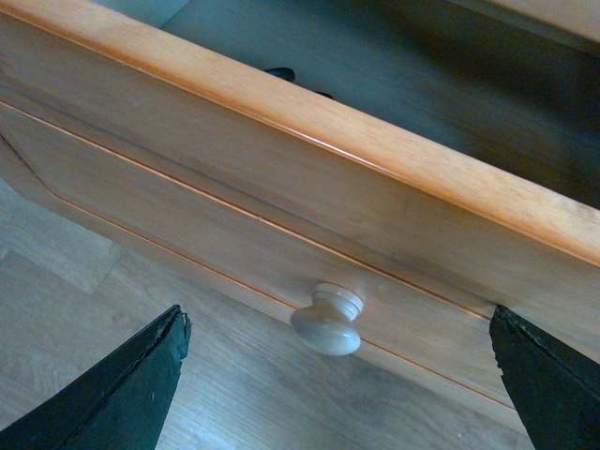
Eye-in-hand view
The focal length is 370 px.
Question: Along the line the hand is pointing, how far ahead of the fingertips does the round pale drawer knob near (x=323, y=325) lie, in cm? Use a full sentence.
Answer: Only counting the approach direction, the round pale drawer knob near (x=323, y=325) is forward of the fingertip plane by 0.6 cm.

